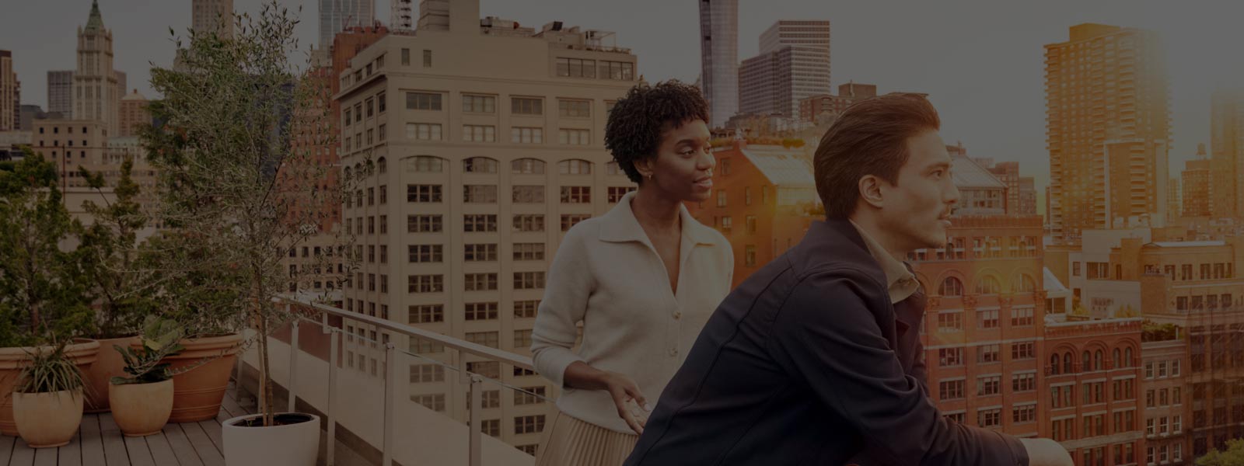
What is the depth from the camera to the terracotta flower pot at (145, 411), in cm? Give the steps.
Opposite edges: (109, 401), (173, 401)
Real size across the view ≈ 29.9 cm
Size in pixels = 173 − 109 = 64 px
Focal length ≈ 940 px
Depth = focal length × real size / size in pixels = 940 × 29.9 / 64 = 439.2 cm
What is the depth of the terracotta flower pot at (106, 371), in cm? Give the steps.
Opposite edges: (119, 337), (85, 412)
Real size across the view ≈ 42.7 cm
Size in pixels = √((119 − 85)² + (412 − 337)²) = 82 px
Depth = focal length × real size / size in pixels = 940 × 42.7 / 82 = 489.5 cm
